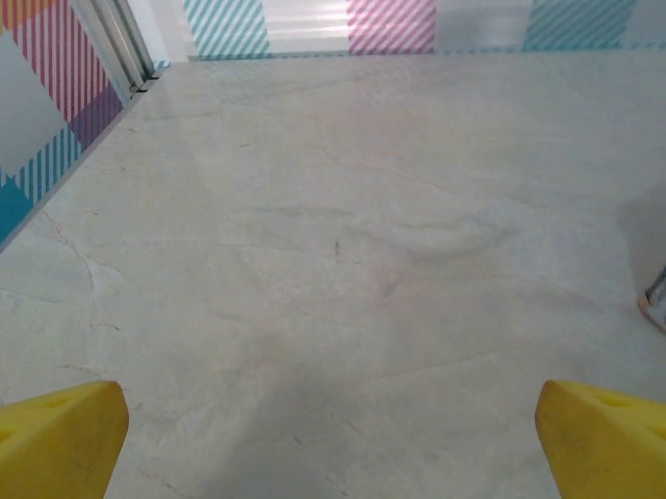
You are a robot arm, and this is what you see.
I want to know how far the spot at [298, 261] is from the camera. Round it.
24 centimeters

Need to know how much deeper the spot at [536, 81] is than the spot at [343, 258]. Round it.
11 centimeters

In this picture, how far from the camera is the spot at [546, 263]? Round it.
22 centimeters

